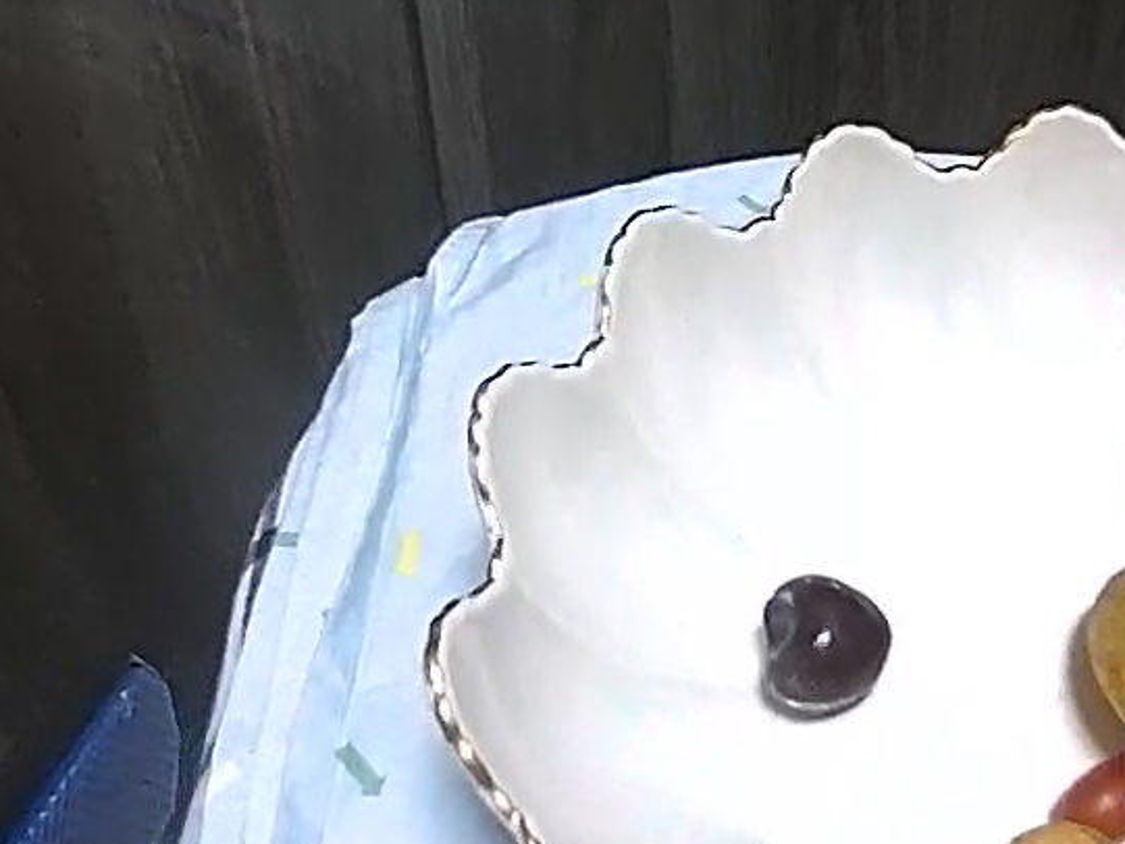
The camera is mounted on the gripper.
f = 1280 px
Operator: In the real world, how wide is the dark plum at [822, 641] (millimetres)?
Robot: My estimate is 27 mm.
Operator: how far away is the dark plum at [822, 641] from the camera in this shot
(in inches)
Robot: It's about 10.2 in away.
